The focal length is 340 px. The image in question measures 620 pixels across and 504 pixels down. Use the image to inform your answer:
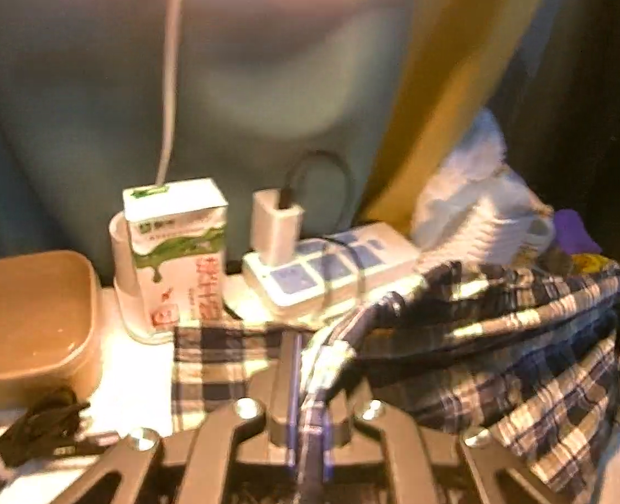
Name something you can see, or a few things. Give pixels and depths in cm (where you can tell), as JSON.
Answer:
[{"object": "coiled black cable", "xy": [9, 448]}, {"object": "white-covered table", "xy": [124, 377], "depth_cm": 21.9}, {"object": "tan lidded box", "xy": [9, 327]}, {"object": "milk carton", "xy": [175, 255], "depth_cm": 22.3}, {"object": "white power strip", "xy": [335, 272], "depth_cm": 32.7}]

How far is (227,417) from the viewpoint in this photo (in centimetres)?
7.7

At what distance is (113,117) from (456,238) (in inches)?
12.80

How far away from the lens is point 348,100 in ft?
0.79

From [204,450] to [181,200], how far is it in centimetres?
17.8

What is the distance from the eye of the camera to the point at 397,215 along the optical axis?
402 millimetres

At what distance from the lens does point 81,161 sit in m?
0.20

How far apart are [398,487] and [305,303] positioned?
0.24 m

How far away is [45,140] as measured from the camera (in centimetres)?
17.0

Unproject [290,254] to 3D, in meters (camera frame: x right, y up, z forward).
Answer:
(-0.018, -0.002, 0.320)

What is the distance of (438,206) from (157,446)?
33.3 centimetres

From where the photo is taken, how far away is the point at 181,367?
230 millimetres

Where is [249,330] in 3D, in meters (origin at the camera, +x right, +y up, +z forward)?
(-0.046, -0.060, 0.255)

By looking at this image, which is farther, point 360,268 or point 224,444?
point 360,268

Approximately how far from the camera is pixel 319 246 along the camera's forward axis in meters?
0.35

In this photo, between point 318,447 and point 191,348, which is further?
point 191,348

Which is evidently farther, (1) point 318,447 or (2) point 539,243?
(2) point 539,243

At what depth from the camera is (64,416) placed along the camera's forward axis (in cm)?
16.4
